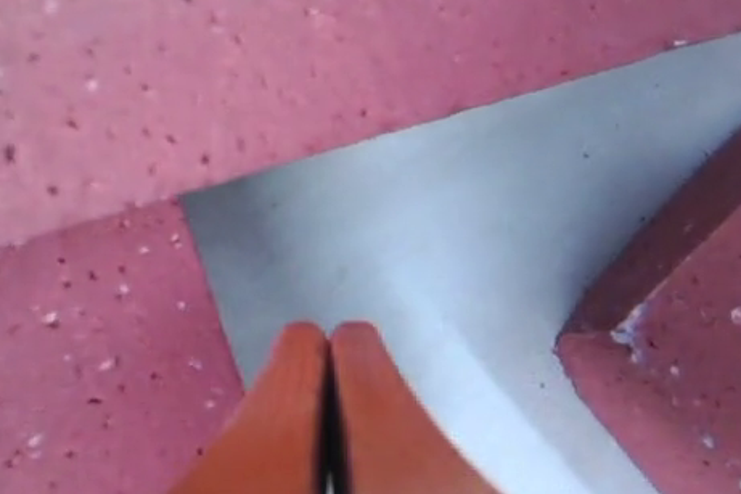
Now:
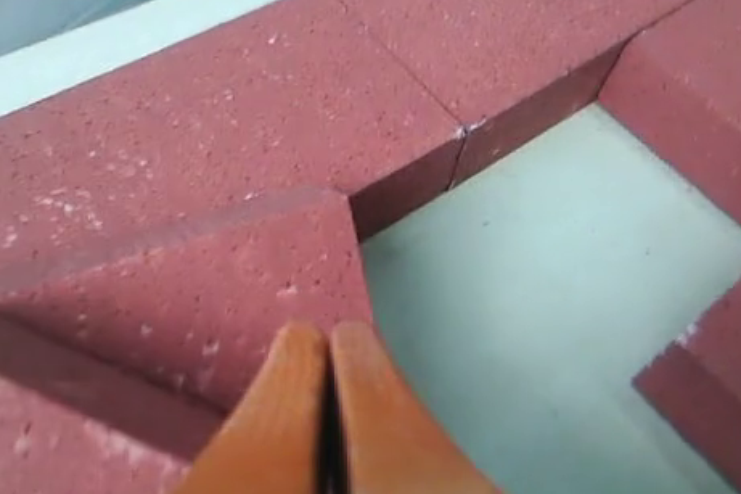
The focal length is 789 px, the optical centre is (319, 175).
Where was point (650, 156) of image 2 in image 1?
out of view
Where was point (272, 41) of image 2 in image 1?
out of view
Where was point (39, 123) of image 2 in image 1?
out of view
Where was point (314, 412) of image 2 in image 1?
on the gripper
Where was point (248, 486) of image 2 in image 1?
on the gripper
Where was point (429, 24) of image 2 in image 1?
out of view
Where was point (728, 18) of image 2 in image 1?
out of view
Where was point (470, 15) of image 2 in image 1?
out of view
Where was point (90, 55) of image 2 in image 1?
out of view
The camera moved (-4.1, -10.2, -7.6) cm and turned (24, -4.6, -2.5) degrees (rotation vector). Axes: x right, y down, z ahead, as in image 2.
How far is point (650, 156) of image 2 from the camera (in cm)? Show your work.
Same point in image 1: out of view, so can't triangulate
Depth ≈ 43.2 cm
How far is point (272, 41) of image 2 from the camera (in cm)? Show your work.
Same point in image 1: out of view, so can't triangulate
Depth ≈ 38.3 cm
